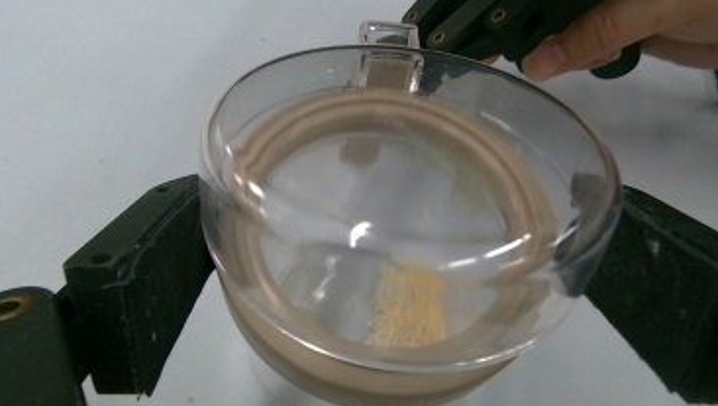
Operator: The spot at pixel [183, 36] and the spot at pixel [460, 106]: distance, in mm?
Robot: 218 millimeters.
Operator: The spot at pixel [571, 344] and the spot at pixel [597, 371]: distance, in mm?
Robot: 14 millimeters.
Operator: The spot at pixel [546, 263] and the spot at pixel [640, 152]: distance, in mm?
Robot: 220 millimeters.
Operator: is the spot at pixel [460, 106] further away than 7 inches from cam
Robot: No.
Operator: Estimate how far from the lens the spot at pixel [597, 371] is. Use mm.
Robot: 181 millimeters.
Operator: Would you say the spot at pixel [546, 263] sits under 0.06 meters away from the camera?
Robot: No.
